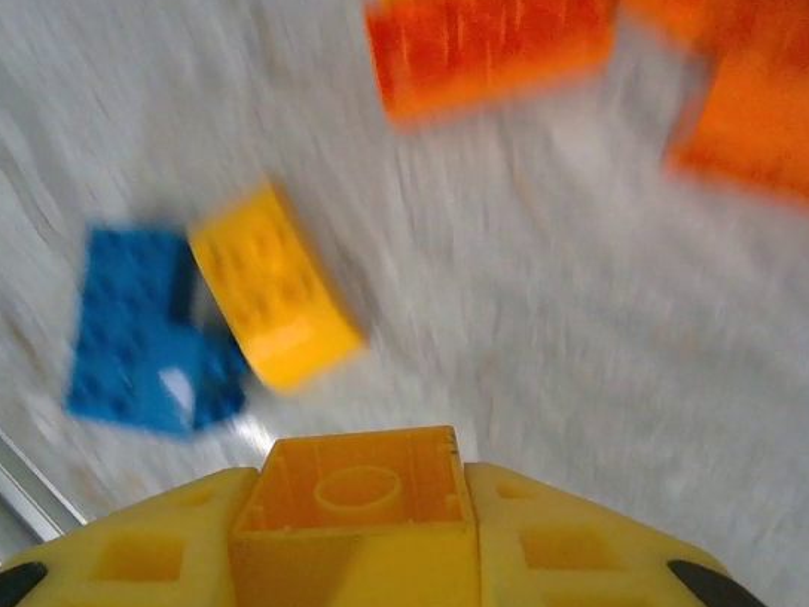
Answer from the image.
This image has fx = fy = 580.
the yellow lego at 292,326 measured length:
57 millimeters
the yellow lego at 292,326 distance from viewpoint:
170 millimeters
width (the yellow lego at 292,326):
32 millimeters
